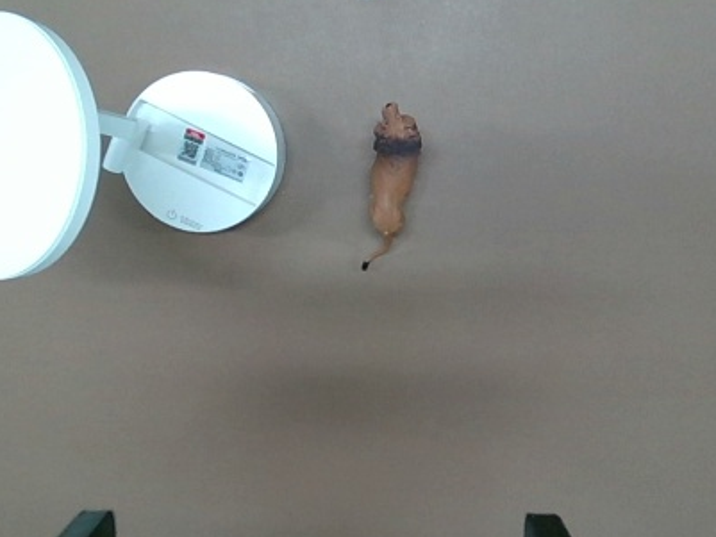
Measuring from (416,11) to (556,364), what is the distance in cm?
29.6

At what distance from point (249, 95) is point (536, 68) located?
0.213 m

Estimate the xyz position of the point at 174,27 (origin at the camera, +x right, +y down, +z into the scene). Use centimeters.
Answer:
(-13.9, -18.2, 52.2)

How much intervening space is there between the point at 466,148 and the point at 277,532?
0.362 meters

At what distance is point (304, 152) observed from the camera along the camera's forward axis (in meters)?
0.536

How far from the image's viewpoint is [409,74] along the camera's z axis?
52.0 cm

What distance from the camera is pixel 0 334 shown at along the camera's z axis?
0.580 m

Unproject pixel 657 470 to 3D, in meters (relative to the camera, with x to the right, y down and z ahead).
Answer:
(0.249, 0.167, 0.568)

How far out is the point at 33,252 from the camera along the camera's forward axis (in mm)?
298

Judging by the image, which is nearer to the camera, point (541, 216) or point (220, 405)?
point (541, 216)

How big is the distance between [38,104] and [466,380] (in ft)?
1.267

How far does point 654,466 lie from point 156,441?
0.418 metres

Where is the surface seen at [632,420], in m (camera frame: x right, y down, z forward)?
(0.225, 0.124, 0.561)

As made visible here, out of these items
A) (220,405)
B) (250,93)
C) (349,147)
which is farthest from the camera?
(220,405)

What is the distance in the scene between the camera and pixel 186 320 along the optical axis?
56.7 centimetres

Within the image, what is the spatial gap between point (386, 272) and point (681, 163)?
239 mm

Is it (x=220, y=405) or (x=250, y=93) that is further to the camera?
(x=220, y=405)

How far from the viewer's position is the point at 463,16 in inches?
20.05

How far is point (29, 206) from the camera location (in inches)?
11.74

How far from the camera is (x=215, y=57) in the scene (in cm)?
52.5

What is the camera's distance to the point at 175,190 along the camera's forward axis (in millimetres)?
518

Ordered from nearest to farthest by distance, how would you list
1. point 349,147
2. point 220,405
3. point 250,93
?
point 250,93 → point 349,147 → point 220,405

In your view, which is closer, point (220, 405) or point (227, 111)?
point (227, 111)
